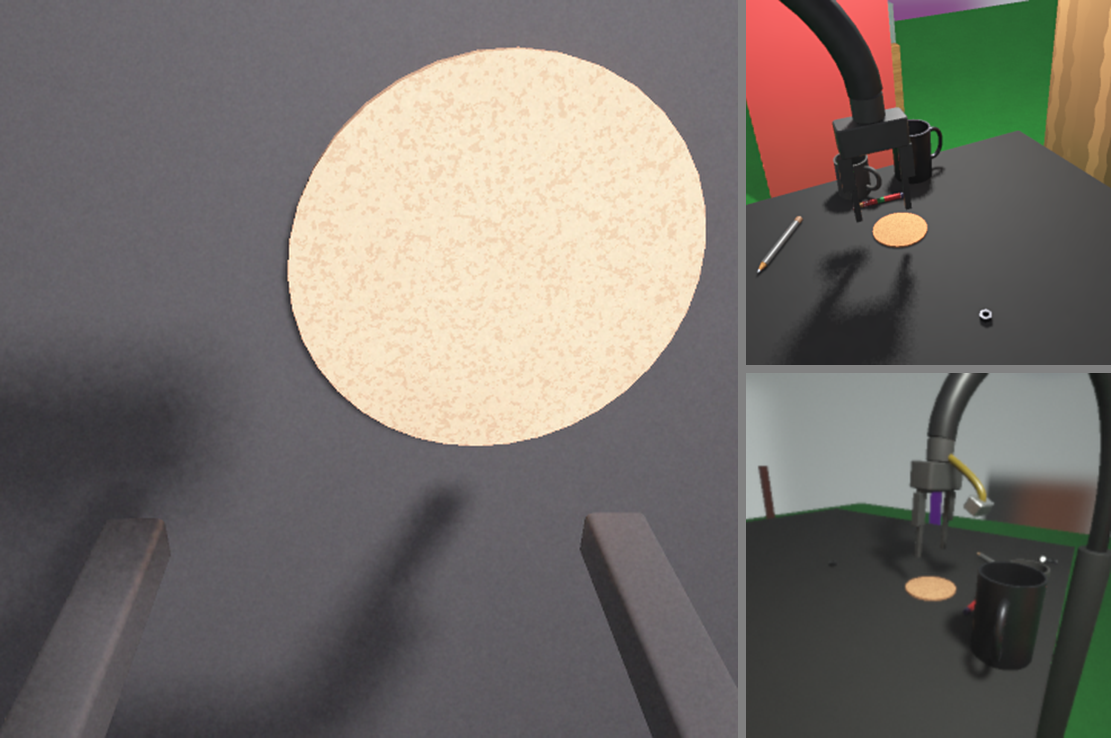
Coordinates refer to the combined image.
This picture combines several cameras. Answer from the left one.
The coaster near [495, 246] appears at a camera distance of 15.5 centimeters.
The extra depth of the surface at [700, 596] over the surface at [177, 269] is 6.0 centimeters.
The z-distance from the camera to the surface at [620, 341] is 16.9 centimeters.
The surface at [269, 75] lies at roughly 14.0 centimeters from the camera.
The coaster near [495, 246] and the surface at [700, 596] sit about 14.3 centimeters from each other.
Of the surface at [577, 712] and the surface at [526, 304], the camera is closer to the surface at [526, 304].
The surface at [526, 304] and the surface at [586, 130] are 4.0 centimeters apart.
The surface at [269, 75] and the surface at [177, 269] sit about 4.8 centimeters from each other.
